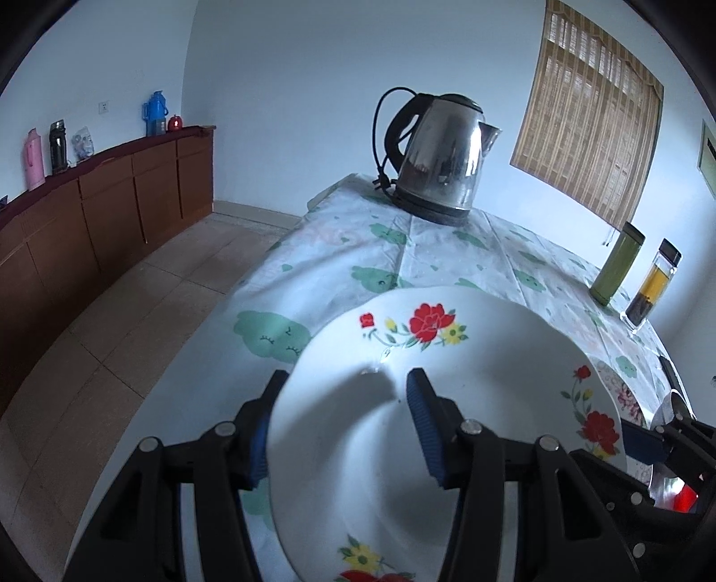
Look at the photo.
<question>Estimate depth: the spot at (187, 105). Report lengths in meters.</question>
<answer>1.511 m</answer>
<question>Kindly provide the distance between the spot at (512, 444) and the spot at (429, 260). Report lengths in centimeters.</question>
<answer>29.5 cm</answer>
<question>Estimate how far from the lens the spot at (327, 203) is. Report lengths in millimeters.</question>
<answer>430 mm</answer>
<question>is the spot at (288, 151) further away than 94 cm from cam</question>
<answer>yes</answer>
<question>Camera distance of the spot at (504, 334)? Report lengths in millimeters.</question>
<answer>146 mm</answer>
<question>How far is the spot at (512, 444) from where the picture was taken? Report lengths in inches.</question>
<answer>2.7 in</answer>
